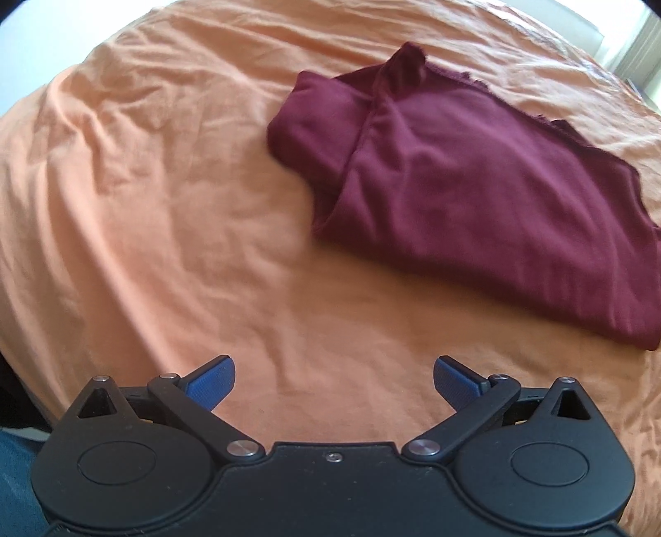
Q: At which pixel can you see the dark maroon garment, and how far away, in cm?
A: 467,186, 22.3cm
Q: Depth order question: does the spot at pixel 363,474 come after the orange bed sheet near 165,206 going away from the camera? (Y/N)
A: N
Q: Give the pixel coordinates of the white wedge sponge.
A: No white wedge sponge visible
